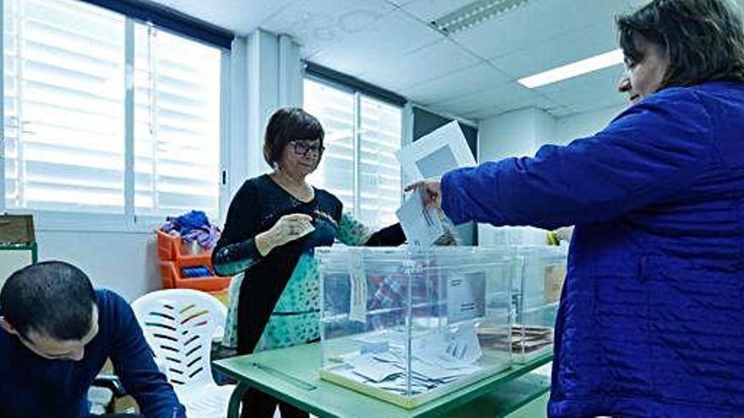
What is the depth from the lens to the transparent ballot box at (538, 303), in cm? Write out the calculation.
Opposite edges: (529, 245), (527, 362)
True size across the view ≈ 33.3 cm
Size in the image = √((529 - 527)² + (362 - 245)²) = 117 px
Focal length ≈ 490 px
Distance from the camera = focal length × true size / size in the image = 490 × 33.3 / 117 = 139.5 cm
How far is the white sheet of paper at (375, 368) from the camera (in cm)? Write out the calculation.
Opposite edges: (355, 356), (398, 376)
True size across the view ≈ 10.2 cm
Size in the image = √((398 - 355)² + (376 - 356)²) = 47 px
Distance from the camera = focal length × true size / size in the image = 490 × 10.2 / 47 = 106.3 cm
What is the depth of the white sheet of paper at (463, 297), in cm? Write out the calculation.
Opposite edges: (465, 272), (465, 320)
True size across the view ≈ 10.7 cm
Size in the image = 320 - 272 = 48 px
Distance from the camera = focal length × true size / size in the image = 490 × 10.7 / 48 = 109.2 cm
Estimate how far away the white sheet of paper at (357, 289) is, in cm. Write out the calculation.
Opposite edges: (357, 248), (358, 321)
True size across the view ≈ 16.5 cm
Size in the image = √((358 - 357)² + (321 - 248)²) = 73 px
Distance from the camera = focal length × true size / size in the image = 490 × 16.5 / 73 = 110.8 cm
